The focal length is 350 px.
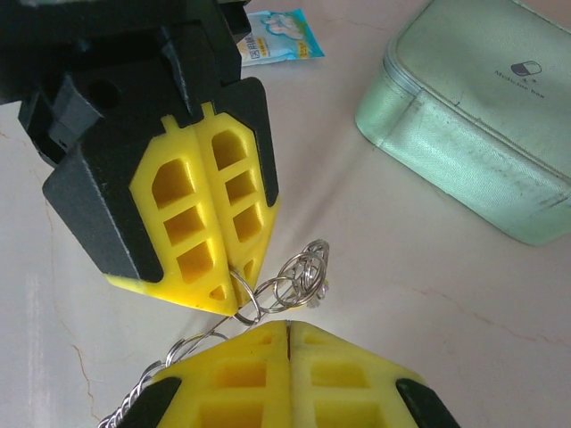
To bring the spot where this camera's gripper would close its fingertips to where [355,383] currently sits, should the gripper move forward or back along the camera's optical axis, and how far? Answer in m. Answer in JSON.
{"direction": "back", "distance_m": 0.021}

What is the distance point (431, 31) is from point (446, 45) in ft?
0.069

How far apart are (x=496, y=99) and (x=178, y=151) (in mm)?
338

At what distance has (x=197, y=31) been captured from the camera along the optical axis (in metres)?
0.080

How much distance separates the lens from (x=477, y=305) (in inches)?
12.67

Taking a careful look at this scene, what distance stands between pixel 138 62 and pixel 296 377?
0.239 ft

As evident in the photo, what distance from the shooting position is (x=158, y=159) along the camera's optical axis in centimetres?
7.9

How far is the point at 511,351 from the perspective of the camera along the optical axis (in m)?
0.308

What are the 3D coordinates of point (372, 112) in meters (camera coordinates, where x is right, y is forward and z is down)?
(0.091, 0.359, -0.104)

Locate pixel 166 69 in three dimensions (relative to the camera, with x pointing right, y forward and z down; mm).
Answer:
(-27, 80, -33)

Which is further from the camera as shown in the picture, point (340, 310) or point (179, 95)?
point (340, 310)

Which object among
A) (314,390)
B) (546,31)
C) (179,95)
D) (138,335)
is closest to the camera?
(314,390)

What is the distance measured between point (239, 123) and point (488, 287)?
12.99 inches

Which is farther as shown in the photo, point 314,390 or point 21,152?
point 21,152

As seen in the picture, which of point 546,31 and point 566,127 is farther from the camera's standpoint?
point 546,31

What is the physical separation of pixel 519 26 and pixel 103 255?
1.558 feet

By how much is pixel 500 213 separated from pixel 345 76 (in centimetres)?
23.2

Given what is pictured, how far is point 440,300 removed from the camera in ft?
1.040

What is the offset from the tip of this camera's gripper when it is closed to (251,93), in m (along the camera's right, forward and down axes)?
(-0.010, 0.001, -0.066)

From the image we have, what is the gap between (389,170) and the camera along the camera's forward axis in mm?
372

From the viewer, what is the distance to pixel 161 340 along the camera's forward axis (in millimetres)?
260

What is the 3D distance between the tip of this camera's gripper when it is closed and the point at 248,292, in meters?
0.024

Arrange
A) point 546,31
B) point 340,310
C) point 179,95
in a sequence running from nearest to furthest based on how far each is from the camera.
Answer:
point 179,95 < point 340,310 < point 546,31

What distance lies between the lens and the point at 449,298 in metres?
0.319

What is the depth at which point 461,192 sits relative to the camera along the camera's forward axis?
355 millimetres

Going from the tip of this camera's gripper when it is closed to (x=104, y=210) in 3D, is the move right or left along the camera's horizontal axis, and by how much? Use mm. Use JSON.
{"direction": "left", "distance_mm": 40}

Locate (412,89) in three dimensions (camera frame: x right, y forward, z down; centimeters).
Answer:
(11.5, 31.2, -11.1)
